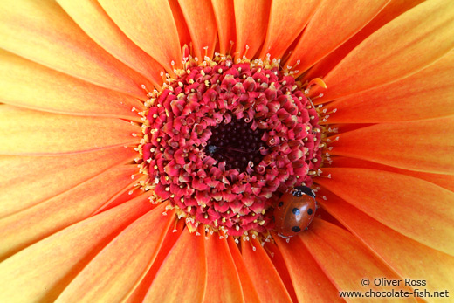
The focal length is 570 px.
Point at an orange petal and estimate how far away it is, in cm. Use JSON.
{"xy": [345, 258], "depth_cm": 7.0}
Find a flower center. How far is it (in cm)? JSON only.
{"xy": [230, 143], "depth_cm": 7.4}
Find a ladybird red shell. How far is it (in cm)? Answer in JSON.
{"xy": [294, 212], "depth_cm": 6.8}
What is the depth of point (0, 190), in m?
0.064
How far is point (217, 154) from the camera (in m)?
0.074
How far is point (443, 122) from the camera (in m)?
0.068
